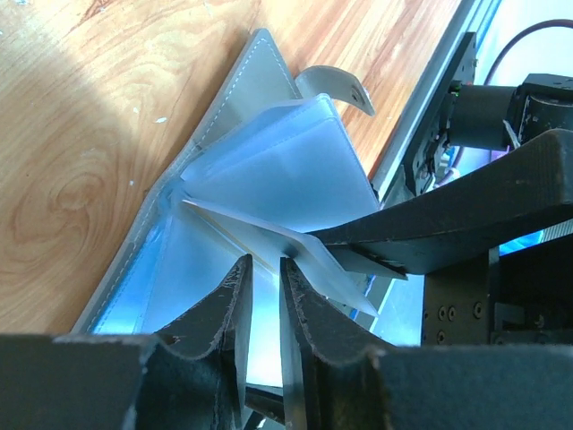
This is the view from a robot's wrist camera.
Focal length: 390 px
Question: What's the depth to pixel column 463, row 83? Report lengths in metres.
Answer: ~0.434 m

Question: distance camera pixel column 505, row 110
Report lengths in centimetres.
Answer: ~36.8 cm

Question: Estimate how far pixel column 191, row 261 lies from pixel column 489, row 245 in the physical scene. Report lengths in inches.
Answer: ~4.2 in

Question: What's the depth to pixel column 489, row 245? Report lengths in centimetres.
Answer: ~12.0 cm

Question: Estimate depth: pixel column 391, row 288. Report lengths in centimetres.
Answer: ~40.8 cm

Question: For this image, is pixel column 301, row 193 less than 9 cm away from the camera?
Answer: no

